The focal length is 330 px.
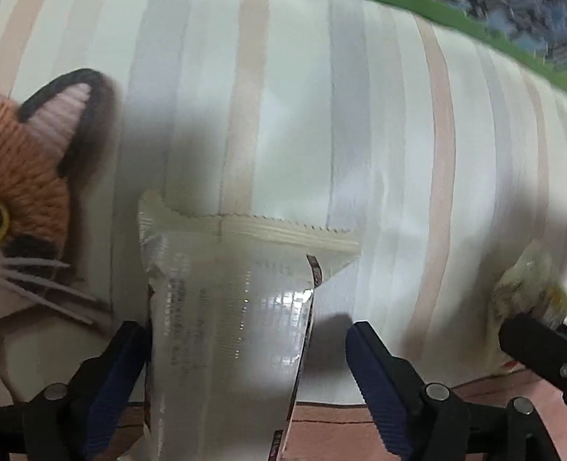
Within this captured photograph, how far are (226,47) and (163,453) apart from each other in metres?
0.134

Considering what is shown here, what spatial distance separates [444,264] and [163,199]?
107 millimetres

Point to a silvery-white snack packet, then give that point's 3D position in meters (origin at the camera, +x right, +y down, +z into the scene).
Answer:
[226, 344], at (-0.015, 0.030, 0.082)

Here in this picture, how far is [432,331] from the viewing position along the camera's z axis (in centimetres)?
12.3

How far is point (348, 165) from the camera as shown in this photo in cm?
10.9

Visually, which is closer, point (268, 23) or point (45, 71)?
point (45, 71)

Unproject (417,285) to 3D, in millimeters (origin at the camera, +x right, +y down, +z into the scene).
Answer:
(52, 20, 117)

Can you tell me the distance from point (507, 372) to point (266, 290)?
0.162m

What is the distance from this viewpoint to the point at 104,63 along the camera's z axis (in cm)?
8.5

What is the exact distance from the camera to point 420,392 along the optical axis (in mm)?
70

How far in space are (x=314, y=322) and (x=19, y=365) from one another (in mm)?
110

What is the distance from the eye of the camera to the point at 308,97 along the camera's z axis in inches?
4.14

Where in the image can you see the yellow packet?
[530,285]

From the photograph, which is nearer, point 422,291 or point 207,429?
point 207,429

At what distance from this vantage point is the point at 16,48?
7.3 centimetres

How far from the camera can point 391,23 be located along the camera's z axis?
0.363ft

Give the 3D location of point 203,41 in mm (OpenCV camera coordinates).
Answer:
(-25, -64, 95)

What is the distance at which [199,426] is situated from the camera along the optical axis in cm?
8.1

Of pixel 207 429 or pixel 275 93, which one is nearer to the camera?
pixel 207 429
